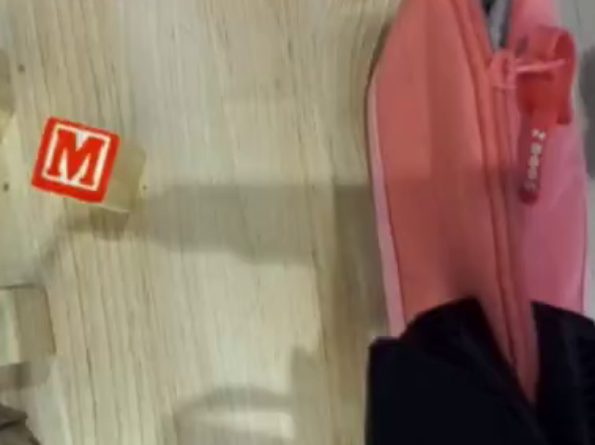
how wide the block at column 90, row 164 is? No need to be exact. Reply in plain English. About 0.03 m across.
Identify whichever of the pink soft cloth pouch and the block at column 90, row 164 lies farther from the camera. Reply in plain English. That would be the block.
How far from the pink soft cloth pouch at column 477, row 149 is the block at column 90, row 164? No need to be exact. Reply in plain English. Approximately 0.15 m.
